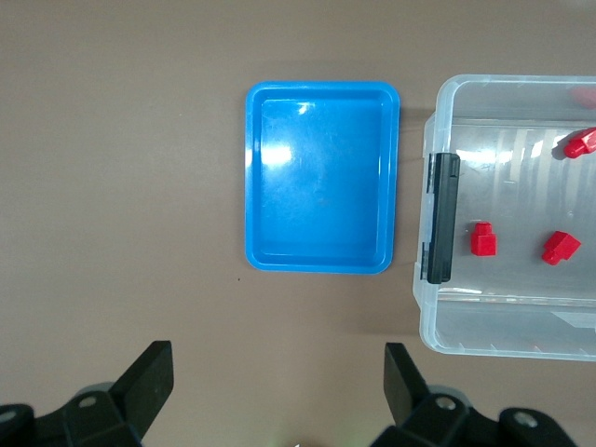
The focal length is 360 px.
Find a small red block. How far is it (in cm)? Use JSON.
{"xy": [582, 143], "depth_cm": 60.1}
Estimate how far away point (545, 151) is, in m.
0.630
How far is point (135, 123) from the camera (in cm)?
66.7
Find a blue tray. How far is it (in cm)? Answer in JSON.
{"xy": [321, 162], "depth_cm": 65.7}
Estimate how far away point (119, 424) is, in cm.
9.3
